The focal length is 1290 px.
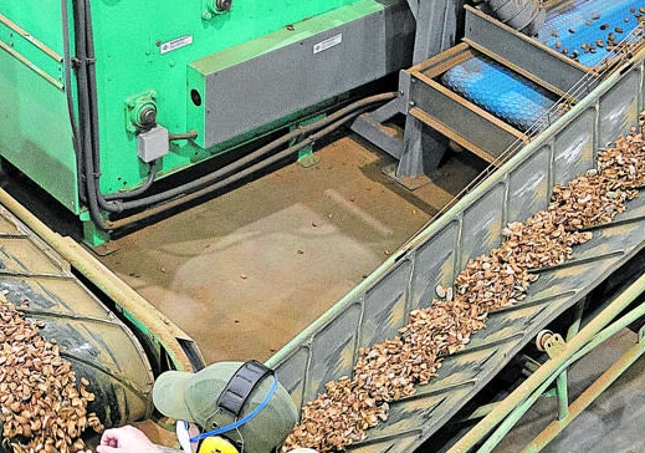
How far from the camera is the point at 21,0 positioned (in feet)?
18.0

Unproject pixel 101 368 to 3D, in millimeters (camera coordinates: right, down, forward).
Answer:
(-638, 409, 3676)

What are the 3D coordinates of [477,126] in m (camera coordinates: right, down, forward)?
(0.70, -0.45, 6.07)

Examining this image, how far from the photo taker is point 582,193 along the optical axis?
4.65 m

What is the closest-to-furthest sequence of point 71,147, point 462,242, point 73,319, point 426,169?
1. point 73,319
2. point 462,242
3. point 71,147
4. point 426,169

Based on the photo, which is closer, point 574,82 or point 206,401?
point 206,401

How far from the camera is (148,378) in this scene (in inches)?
149

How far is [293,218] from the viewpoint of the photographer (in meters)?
6.33

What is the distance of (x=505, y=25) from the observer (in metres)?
6.16

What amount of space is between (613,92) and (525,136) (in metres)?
0.73

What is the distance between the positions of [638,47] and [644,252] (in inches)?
49.2

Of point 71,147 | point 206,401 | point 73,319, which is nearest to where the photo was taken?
point 206,401

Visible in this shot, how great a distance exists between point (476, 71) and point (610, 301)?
90.8 inches

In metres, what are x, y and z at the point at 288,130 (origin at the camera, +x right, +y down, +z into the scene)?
(-0.17, -0.49, 6.64)

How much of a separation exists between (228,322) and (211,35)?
1.29 m

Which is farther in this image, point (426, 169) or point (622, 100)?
point (426, 169)

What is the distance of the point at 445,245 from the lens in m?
4.52

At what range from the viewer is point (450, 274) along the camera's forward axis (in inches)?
176

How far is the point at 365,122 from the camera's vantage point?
6.82 metres

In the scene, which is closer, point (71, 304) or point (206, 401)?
point (206, 401)

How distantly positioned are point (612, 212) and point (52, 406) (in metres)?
2.08

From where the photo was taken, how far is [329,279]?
5.92m

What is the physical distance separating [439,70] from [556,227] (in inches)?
75.8
